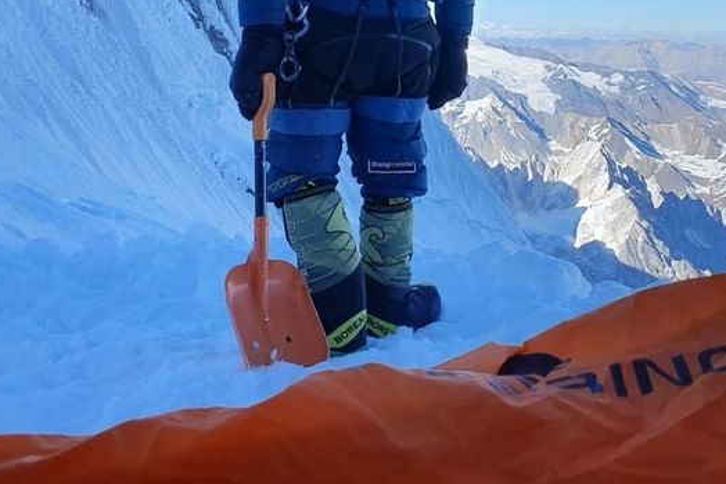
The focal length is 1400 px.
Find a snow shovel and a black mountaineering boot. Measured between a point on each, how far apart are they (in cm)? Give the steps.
Snow shovel: pixel (272, 282), depth ≈ 380.2 cm
Black mountaineering boot: pixel (329, 265), depth ≈ 395.0 cm
Gap in the image plane ≈ 13.8 cm
Depth gap = 395.0 − 380.2 = 14.8 cm
Straight-line distance = √(gap in the image plane² + depth gap²) = √(13.8² + 14.8²) = 20.2 cm
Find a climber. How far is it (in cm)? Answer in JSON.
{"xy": [351, 20], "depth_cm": 398.7}
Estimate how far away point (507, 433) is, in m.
2.203
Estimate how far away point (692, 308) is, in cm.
250.4
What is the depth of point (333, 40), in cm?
395.4
